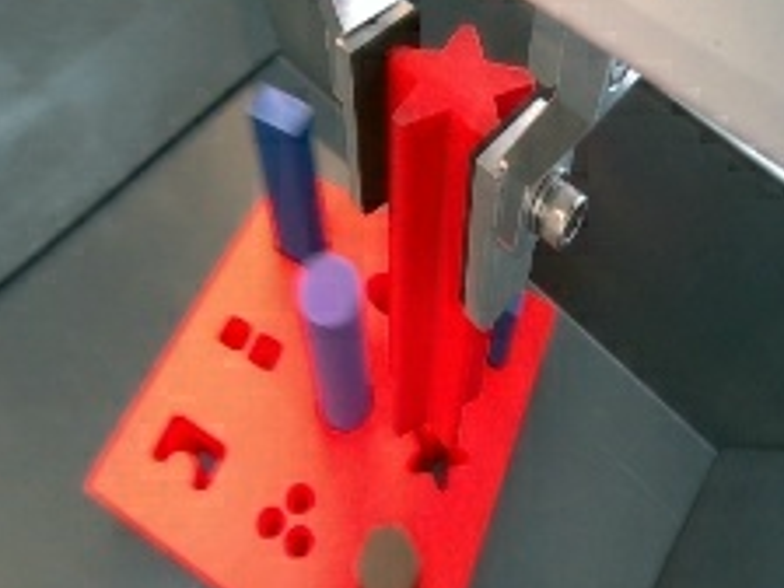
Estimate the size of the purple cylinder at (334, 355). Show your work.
Real size ≈ 9.8 cm
Edges: (326, 253), (341, 427)
Apparent size = √((341 - 326)² + (427 - 253)²) = 175 px
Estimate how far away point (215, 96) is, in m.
0.53
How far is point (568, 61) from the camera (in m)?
0.10
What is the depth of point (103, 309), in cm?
44.0
